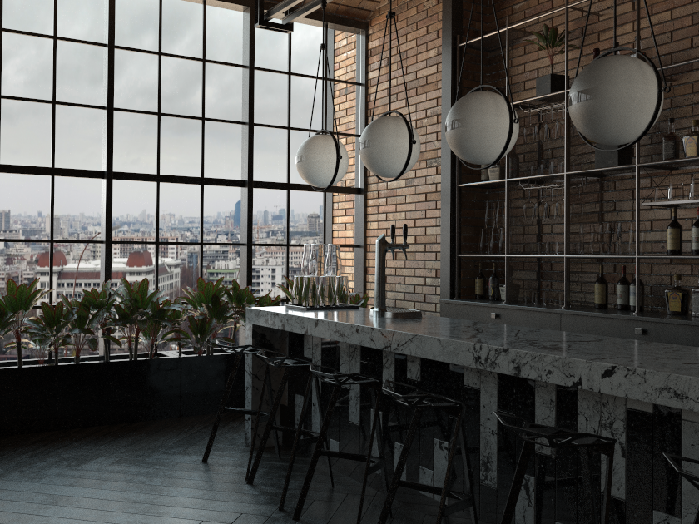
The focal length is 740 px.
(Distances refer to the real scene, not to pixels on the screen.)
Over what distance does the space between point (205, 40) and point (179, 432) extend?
3.30 m

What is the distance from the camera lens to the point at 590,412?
2.76 m

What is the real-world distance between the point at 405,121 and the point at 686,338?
2.01 m

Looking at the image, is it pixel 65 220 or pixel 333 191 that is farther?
pixel 333 191

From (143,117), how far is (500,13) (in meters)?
3.09

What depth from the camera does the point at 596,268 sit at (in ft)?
17.3

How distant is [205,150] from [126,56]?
993mm

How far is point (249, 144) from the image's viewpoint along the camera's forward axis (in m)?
6.43

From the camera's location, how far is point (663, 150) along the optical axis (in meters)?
4.62

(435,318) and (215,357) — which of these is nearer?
(435,318)

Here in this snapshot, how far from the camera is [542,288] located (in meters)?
5.77

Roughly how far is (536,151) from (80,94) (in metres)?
3.63

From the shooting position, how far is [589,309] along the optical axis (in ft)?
16.3

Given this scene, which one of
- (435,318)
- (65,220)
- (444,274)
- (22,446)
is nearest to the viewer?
(435,318)

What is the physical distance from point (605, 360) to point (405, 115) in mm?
4432

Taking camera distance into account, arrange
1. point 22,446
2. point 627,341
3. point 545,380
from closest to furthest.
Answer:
point 545,380 < point 627,341 < point 22,446

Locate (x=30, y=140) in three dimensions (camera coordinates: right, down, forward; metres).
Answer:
(-2.43, -0.93, 5.53)

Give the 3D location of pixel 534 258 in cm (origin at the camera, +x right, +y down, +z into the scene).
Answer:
(145, -3, 584)

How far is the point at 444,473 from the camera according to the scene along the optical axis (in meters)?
3.45

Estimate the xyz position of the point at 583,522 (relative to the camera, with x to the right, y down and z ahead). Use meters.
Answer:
(0.87, 0.96, 2.79)

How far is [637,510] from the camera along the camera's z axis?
2594 millimetres

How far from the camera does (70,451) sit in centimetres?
461

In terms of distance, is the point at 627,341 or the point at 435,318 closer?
the point at 627,341
